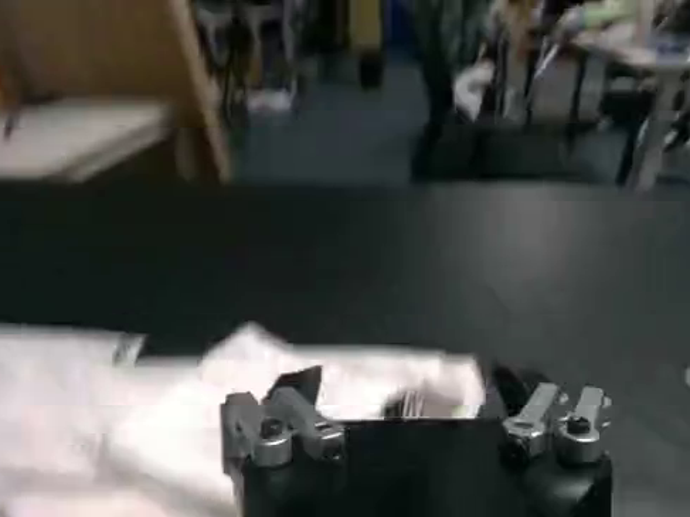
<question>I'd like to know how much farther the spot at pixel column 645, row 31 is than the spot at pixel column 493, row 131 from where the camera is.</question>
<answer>around 27 cm</answer>
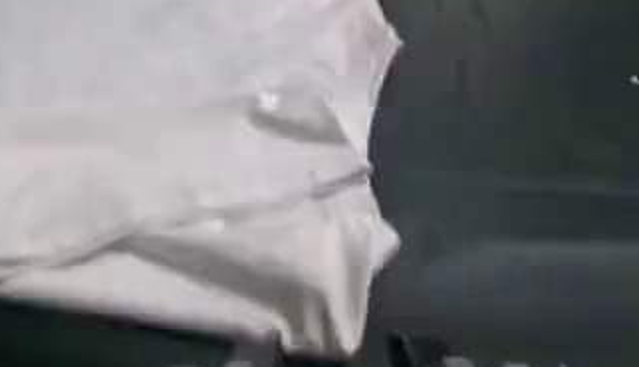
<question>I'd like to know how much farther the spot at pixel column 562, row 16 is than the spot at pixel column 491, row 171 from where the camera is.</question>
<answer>around 12 cm</answer>
